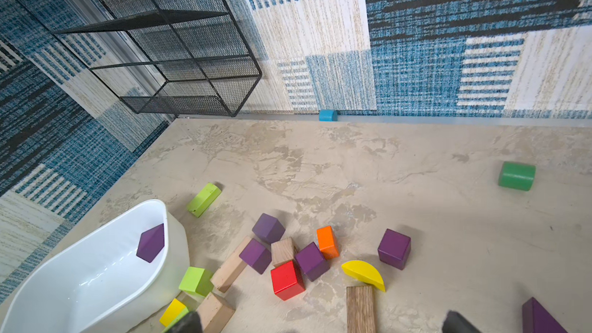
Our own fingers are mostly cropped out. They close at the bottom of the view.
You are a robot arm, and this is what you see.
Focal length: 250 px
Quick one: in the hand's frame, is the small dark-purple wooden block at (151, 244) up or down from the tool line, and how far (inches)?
Go 7 inches down.
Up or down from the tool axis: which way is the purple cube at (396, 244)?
It's down.
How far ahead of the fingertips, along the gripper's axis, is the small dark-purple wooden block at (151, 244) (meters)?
About 0.26 meters.
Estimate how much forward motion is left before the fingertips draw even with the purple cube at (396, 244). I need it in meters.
I'd say 0.17 meters.
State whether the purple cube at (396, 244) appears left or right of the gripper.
Right, I think.
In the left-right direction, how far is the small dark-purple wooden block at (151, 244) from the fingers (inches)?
My estimate is 11 inches to the left.
